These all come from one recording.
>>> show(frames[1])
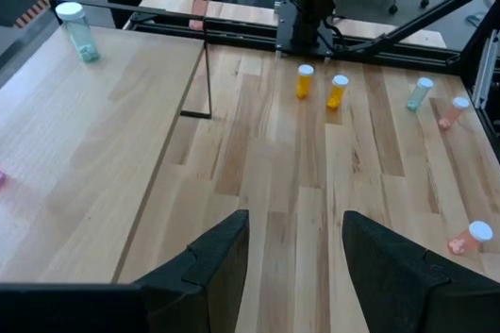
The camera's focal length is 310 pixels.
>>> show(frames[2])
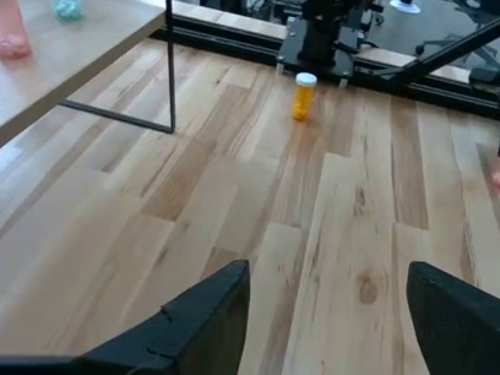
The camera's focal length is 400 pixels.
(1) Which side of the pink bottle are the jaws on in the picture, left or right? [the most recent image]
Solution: Right
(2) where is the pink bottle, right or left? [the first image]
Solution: Right
